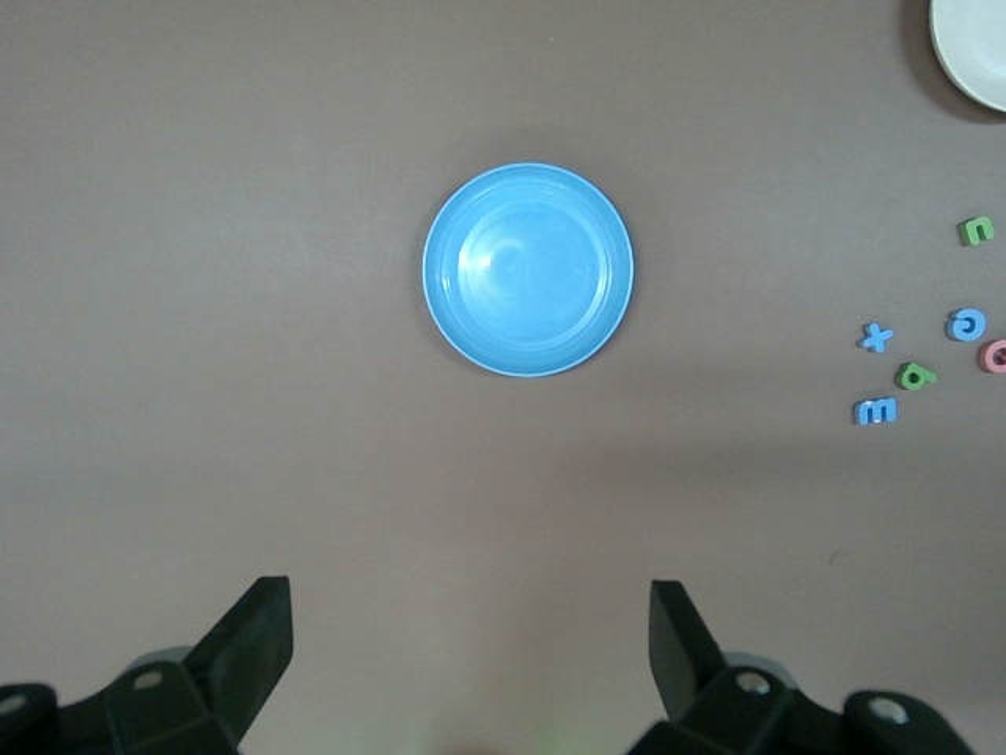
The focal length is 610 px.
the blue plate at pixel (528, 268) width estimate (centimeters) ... 20
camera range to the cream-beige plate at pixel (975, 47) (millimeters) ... 561
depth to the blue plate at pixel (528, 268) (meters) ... 0.60
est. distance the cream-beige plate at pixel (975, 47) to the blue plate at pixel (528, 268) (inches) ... 18
